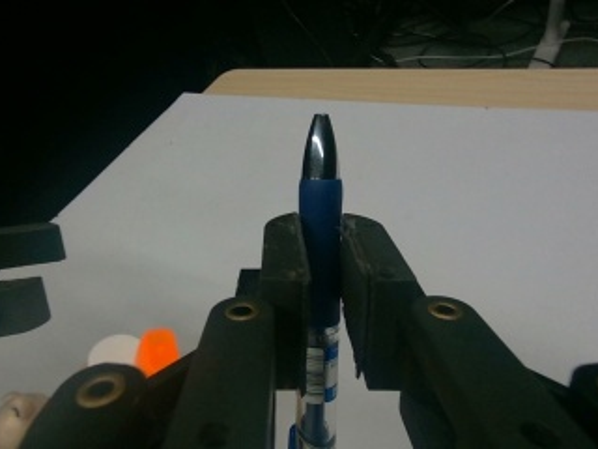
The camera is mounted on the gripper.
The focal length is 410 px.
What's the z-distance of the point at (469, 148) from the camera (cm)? 34.2
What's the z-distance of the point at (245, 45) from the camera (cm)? 145.5
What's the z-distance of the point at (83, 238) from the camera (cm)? 41.3
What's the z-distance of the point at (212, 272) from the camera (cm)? 33.2
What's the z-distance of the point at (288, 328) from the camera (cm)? 7.0
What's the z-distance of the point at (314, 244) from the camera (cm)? 9.1
